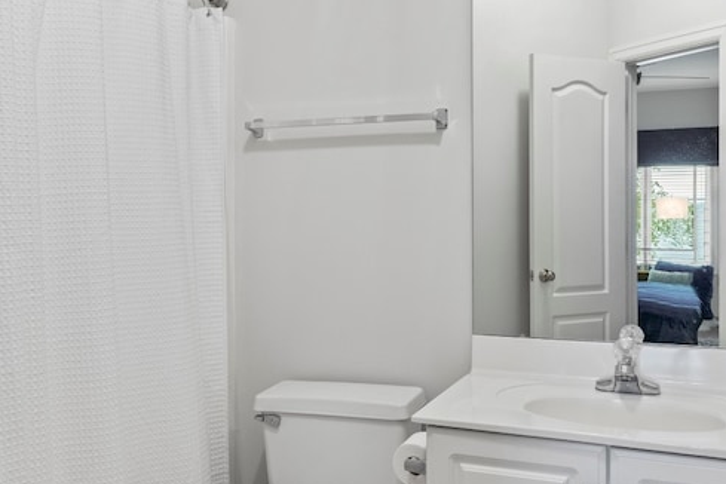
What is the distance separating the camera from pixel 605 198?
1.89 meters

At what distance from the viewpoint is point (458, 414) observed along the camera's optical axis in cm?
157

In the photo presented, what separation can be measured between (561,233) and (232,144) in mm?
1122

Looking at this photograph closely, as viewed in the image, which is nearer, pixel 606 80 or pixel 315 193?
pixel 606 80

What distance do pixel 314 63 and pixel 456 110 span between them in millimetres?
507

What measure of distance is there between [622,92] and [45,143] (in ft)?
4.74

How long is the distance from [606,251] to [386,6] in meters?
0.99

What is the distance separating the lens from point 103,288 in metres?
1.72

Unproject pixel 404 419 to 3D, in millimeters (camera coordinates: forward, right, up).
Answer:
(1946, 117, -496)

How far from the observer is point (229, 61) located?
235cm

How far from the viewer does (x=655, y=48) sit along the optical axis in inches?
72.0

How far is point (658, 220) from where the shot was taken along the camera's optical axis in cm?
182

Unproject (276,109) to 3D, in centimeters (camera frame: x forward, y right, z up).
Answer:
(233, -28, 43)

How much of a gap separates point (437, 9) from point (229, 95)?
74 centimetres

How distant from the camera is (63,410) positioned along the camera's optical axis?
5.40 feet

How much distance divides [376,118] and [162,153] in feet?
2.04

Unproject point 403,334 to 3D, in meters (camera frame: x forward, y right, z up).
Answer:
(2.15, 0.12, -0.29)

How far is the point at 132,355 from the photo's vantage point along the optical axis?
6.14 feet

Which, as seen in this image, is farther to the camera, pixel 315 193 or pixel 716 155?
pixel 315 193

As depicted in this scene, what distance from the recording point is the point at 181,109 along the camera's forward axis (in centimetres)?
206
